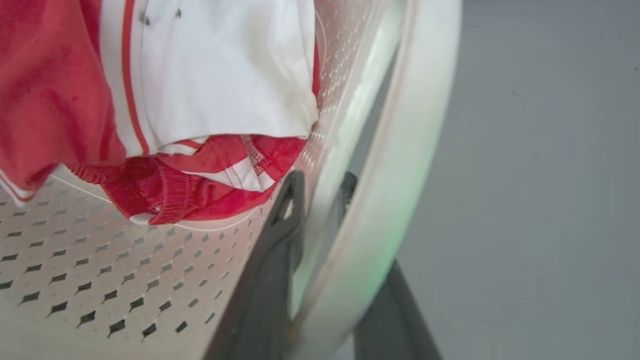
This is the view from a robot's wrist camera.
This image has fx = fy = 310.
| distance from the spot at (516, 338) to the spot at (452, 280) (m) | 0.136 |
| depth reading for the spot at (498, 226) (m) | 0.458 |
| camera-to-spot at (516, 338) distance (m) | 0.467 |
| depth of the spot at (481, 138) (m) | 0.449 |
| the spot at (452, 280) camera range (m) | 0.455 |
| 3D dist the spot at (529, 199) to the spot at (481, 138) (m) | 0.119 |
